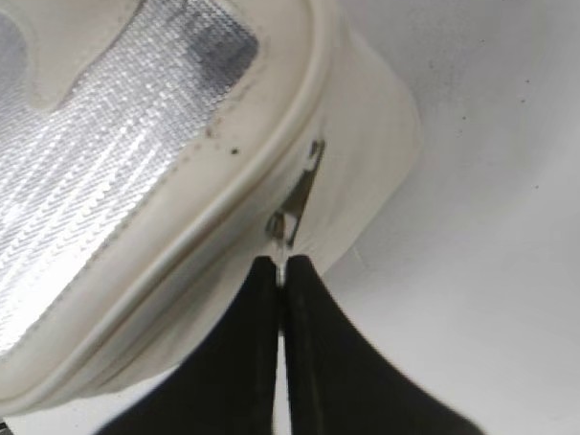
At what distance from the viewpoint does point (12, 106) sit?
0.118m

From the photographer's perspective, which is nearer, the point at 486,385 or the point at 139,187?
the point at 139,187

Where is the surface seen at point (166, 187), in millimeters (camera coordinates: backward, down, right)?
(-93, -6, -25)

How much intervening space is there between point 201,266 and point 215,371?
0.030m

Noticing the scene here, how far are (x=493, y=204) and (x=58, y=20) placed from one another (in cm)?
16.9

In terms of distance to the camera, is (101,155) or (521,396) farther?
(521,396)

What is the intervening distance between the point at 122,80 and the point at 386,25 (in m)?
0.149

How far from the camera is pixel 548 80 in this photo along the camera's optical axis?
0.189 metres

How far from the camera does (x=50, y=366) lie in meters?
0.104

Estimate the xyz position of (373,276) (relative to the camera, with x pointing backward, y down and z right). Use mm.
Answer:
(-214, 27, 38)

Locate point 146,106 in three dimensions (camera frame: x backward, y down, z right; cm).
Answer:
(-9.9, -2.3, -3.0)

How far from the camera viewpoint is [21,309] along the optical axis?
109mm

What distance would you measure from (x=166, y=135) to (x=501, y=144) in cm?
15.2

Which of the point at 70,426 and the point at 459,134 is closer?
the point at 459,134

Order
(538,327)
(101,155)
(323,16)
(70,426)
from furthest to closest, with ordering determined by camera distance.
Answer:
(70,426)
(538,327)
(101,155)
(323,16)

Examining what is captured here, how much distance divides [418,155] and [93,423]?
231 mm

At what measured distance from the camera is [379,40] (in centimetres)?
21.5

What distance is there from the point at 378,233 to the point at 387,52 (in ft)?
0.272

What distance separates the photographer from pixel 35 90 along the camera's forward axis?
0.374ft

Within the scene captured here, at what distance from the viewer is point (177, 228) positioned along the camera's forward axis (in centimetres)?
9.1

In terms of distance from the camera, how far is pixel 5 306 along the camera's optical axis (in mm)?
111

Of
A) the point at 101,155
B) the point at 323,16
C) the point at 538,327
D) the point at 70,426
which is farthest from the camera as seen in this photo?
the point at 70,426

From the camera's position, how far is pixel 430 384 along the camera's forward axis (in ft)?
0.672
